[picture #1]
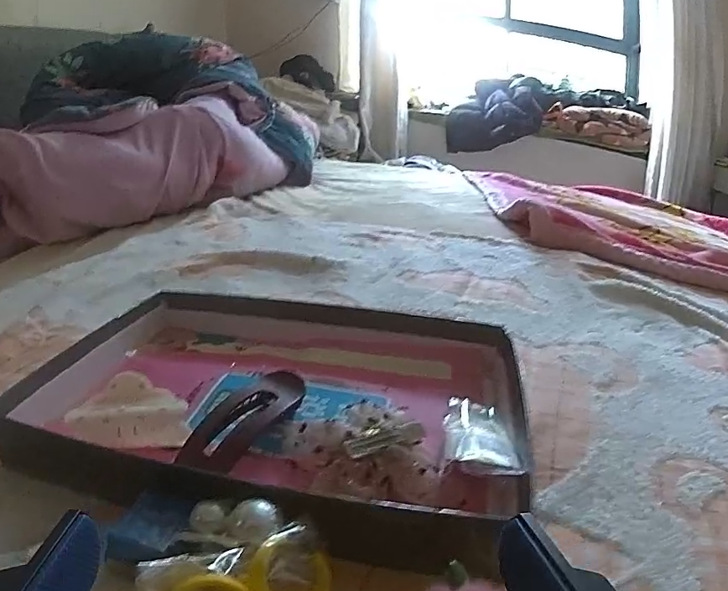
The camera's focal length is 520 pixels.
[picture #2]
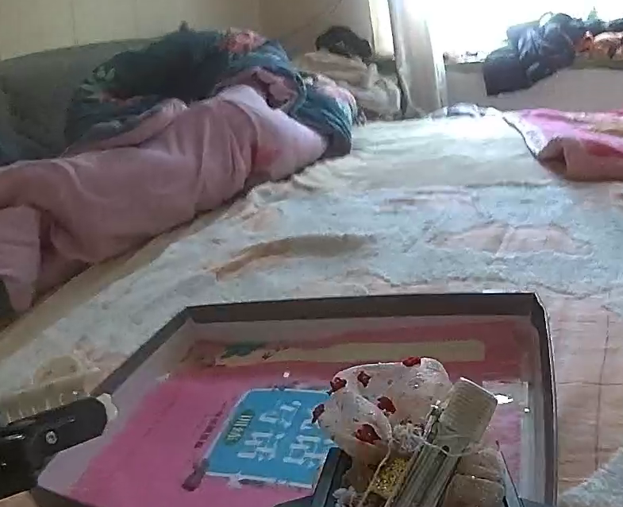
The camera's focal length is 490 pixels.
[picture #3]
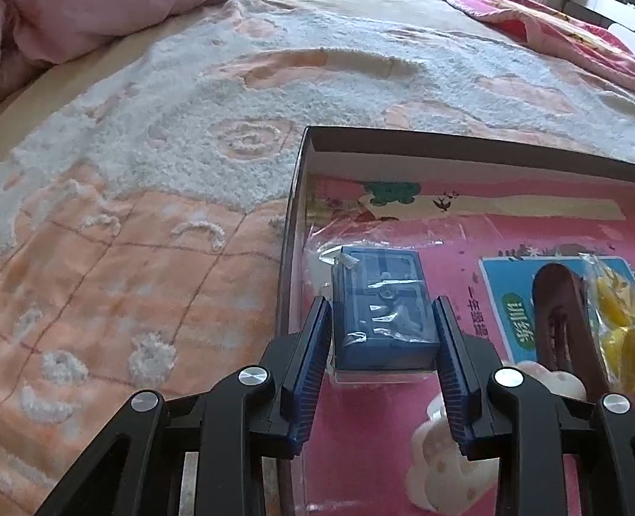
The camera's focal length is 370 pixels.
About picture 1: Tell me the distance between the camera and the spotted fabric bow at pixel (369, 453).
Approximately 24.8 cm

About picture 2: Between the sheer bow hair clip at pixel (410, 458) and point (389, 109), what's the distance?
Approximately 235.8 cm

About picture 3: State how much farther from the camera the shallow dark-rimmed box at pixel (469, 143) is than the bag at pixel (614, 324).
Approximately 8.8 cm

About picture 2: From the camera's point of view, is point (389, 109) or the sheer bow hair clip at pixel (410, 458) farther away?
Point (389, 109)

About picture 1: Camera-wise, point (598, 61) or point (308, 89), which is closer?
Point (308, 89)

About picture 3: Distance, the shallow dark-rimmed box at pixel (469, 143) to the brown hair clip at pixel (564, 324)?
Approximately 13.5 cm

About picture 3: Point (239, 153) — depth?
Approximately 25.8 cm

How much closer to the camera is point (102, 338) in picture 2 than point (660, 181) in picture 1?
192.2 cm

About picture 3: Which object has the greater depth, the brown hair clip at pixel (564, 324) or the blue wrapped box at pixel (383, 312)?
The brown hair clip

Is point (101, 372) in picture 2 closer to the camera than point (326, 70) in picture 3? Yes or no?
No

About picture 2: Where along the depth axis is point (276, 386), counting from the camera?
Approximately 33.9 cm

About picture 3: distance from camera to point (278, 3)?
Approximately 58.3 cm

